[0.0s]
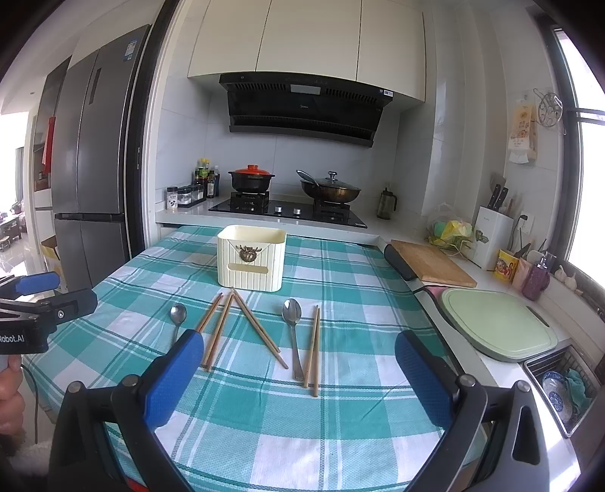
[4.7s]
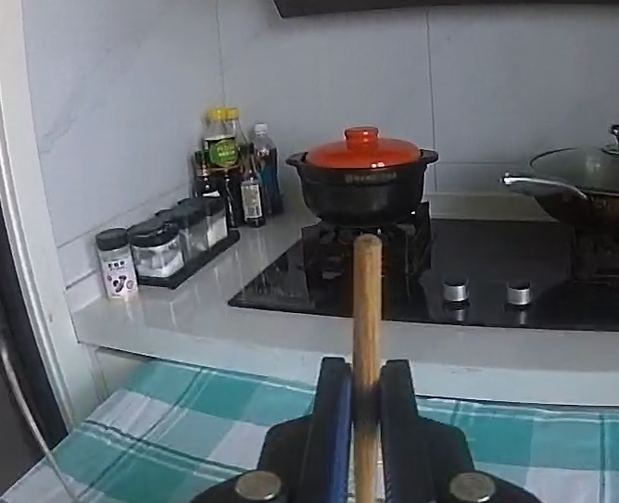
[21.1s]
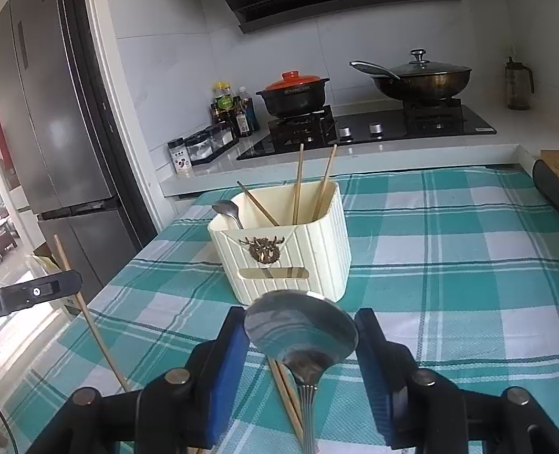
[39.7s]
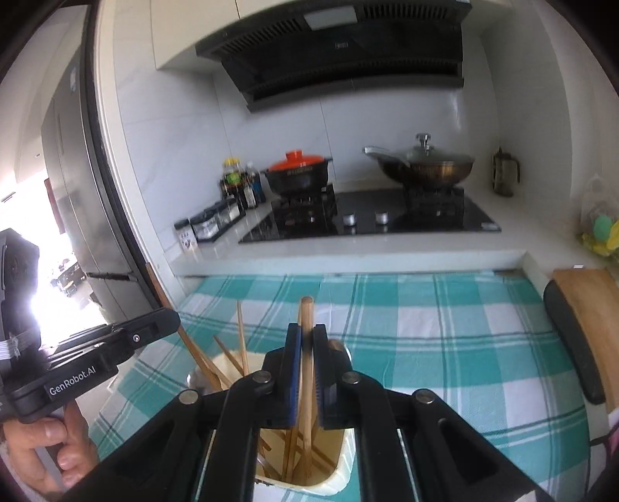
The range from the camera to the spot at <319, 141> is 92 centimeters.
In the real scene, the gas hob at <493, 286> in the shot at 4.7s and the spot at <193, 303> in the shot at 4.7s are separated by 46 centimeters, point to point.
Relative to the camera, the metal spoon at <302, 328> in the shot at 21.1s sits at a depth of 10 centimeters.
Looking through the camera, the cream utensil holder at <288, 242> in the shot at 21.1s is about 38 centimeters away.
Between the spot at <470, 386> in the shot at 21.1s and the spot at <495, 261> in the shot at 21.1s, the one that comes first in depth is the spot at <470, 386> in the shot at 21.1s.
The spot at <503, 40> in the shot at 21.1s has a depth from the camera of 86 centimeters.
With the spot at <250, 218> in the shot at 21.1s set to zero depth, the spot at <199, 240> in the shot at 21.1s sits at 19 centimeters.
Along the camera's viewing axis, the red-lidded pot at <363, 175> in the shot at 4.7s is 86 centimeters out.
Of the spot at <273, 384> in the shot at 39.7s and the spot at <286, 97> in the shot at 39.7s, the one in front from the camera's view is the spot at <273, 384> in the shot at 39.7s.
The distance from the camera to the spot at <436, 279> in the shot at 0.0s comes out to 55 centimeters.
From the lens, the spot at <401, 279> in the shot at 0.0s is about 72 centimeters away.
